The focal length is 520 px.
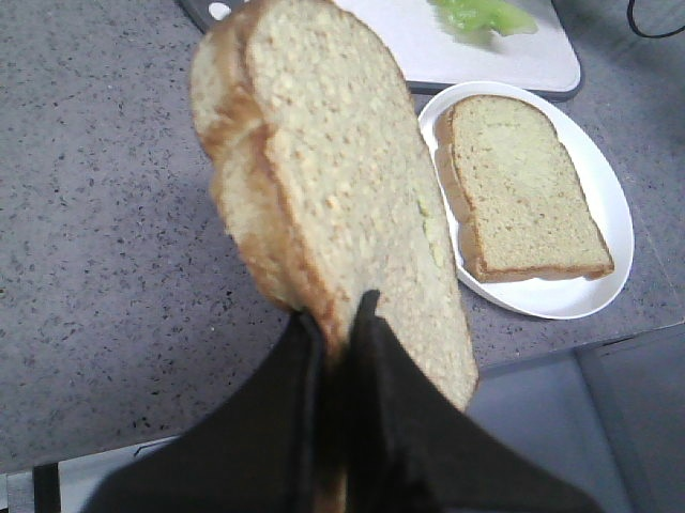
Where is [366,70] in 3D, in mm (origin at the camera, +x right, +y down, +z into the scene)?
(7, -46, 149)

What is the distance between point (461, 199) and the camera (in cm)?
33.6

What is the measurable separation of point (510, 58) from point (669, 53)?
0.782 ft

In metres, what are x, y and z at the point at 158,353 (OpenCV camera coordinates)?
(-0.089, 0.058, 0.253)

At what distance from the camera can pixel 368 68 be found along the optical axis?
15.0 cm

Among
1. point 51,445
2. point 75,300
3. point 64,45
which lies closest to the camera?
point 51,445

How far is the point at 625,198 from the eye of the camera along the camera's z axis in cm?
43.4

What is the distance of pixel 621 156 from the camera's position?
454mm

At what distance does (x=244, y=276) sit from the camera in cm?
28.6

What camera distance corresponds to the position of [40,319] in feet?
0.789

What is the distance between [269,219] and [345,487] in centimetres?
5.6

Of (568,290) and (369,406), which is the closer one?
(369,406)

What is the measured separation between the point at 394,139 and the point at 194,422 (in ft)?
0.559

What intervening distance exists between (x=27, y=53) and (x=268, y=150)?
25.8 cm

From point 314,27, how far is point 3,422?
20.8cm

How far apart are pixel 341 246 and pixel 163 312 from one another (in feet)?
0.570

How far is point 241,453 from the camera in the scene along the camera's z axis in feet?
0.210

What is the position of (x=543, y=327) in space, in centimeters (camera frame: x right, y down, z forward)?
(13.1, 6.2, 34.7)

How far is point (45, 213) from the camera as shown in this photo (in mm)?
260

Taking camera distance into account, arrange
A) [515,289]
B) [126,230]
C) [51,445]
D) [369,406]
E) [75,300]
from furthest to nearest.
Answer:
[515,289], [126,230], [75,300], [51,445], [369,406]

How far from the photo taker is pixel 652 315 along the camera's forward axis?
39.0 cm

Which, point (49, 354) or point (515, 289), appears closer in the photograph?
point (49, 354)

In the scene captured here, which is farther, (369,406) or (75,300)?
(75,300)
